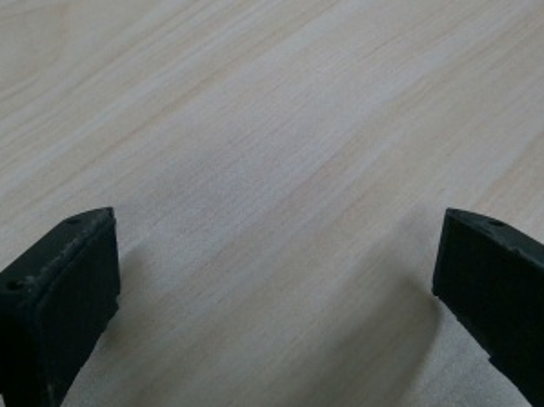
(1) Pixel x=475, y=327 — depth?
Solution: 84 mm
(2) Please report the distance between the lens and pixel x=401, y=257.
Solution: 113 mm
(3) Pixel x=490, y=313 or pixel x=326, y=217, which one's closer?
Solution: pixel x=490, y=313
